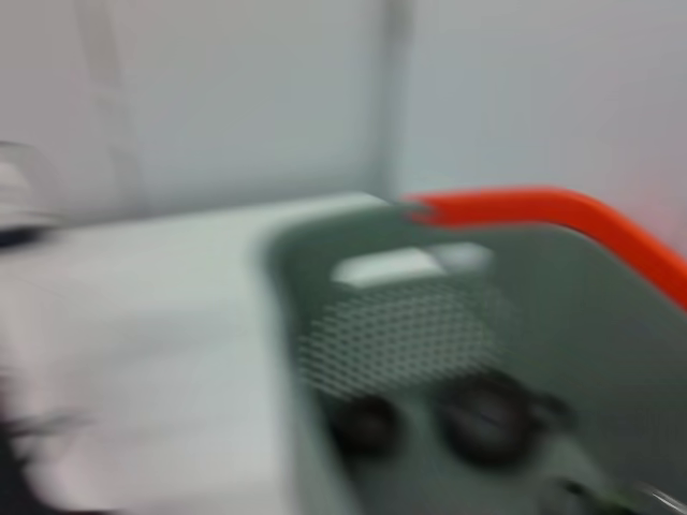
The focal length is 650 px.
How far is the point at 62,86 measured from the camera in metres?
0.606

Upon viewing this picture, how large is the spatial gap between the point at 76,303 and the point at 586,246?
44.6cm

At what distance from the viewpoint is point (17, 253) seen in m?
0.655

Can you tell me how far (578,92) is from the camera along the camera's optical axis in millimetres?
473

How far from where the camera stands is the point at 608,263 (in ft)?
1.479

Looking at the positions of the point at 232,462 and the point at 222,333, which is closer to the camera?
the point at 232,462

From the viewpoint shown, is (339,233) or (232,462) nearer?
(339,233)

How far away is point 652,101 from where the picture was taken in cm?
41.6

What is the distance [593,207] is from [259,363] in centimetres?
29.9

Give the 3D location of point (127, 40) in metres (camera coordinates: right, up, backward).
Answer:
(-0.204, 0.202, -0.600)

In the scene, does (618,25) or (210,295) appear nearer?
(618,25)

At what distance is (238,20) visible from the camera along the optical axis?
628mm

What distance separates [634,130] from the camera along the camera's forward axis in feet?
1.422

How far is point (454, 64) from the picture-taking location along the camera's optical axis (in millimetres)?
613

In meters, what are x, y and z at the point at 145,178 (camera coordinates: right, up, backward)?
(-0.219, 0.087, -0.699)

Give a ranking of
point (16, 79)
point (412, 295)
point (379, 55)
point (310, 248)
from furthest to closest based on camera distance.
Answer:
point (379, 55)
point (16, 79)
point (412, 295)
point (310, 248)

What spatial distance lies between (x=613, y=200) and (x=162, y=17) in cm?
42.2

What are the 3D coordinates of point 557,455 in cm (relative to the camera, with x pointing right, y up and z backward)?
(16.2, -15.3, -51.2)

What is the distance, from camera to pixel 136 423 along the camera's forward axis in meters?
0.510

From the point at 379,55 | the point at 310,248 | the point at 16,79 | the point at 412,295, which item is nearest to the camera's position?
the point at 310,248

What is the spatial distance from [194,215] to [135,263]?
0.101 metres

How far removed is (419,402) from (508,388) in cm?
8.0

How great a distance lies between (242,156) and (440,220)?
0.347m
